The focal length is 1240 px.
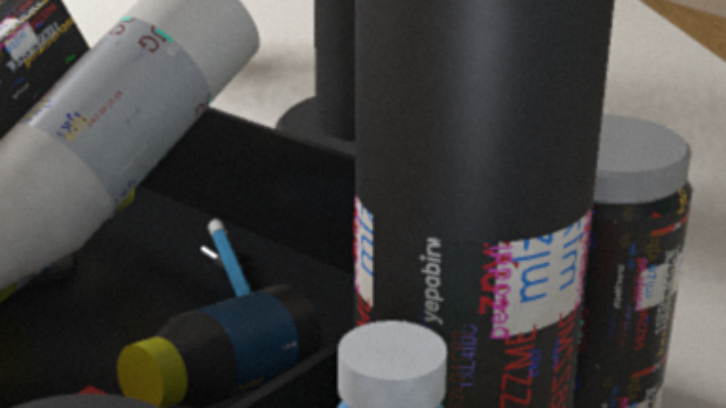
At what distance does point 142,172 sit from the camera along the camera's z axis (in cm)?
58.7

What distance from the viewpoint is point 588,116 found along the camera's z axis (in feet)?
1.390

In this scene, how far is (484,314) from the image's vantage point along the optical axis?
0.438m

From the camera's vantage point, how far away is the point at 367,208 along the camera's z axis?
0.447m

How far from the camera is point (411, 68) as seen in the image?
0.407 meters

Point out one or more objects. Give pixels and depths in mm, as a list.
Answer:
- bottle (222, 350): 525 mm

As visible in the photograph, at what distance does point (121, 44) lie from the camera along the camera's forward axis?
58.5 cm

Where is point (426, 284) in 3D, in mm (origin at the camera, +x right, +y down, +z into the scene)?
(22, 28, 437)

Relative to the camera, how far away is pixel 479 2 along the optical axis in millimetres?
392

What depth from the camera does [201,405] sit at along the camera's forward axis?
20.93 inches

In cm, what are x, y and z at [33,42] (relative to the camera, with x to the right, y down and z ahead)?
(-15.8, -7.8, 59.7)
